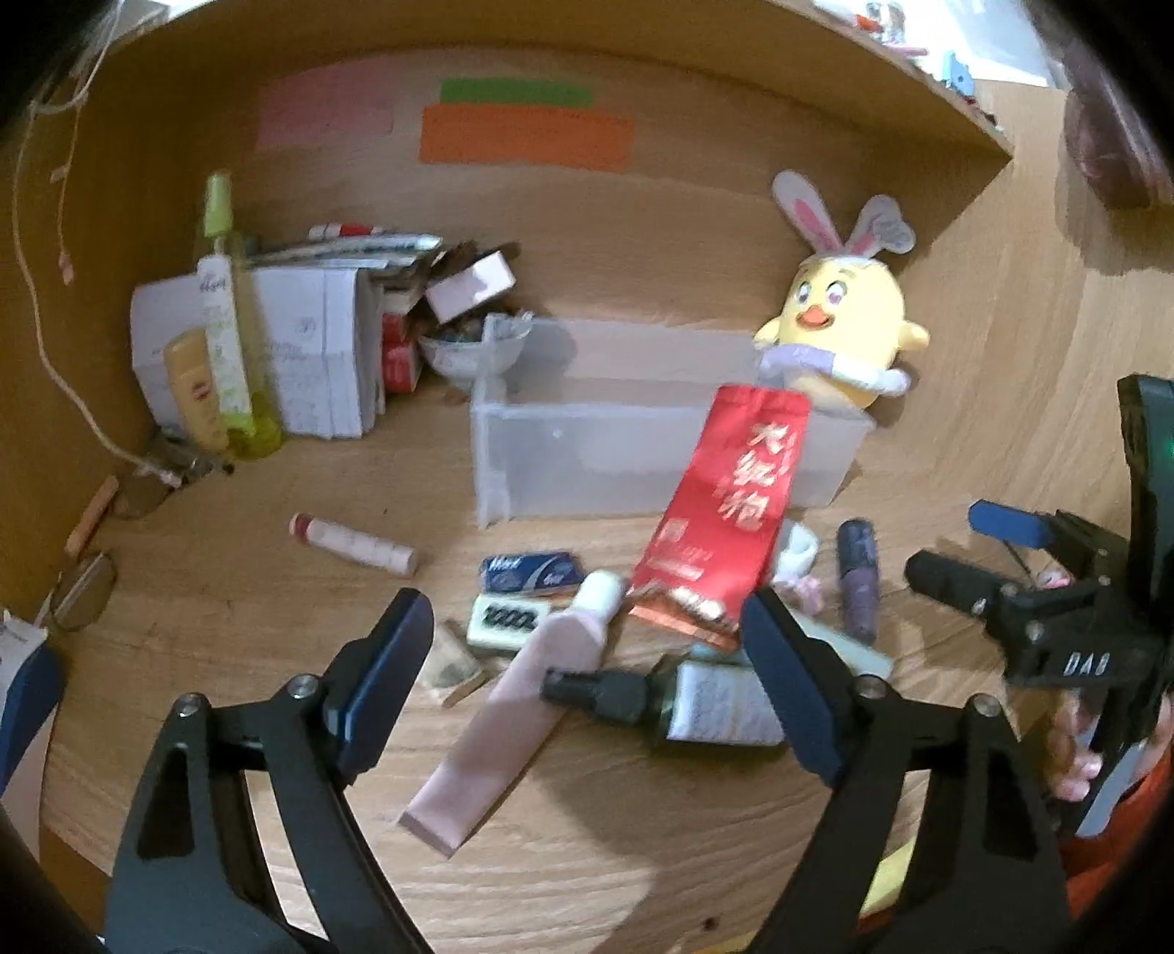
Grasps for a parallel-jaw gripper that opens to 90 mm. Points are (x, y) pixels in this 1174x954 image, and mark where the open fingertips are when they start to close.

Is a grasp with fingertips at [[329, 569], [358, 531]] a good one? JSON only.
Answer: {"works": true}

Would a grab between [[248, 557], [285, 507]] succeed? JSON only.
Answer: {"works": false, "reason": "misses"}

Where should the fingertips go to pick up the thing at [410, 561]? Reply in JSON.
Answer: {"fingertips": [[332, 572], [365, 531]]}

